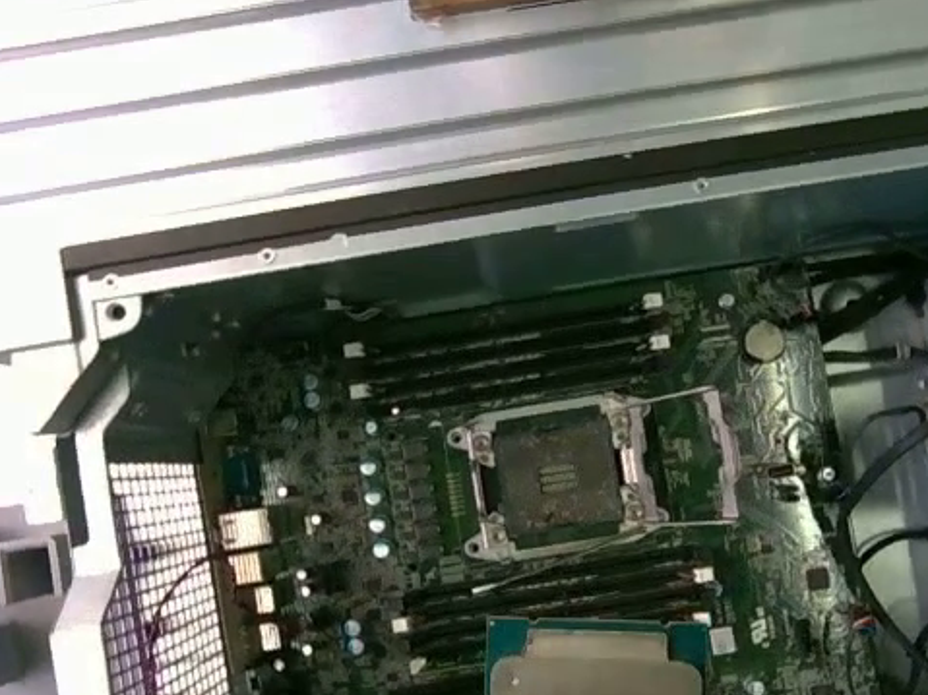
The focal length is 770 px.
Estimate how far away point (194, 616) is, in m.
0.33
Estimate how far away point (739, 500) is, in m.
0.39
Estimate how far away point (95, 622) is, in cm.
23.6
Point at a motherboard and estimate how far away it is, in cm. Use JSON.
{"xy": [605, 452], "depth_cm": 38.6}
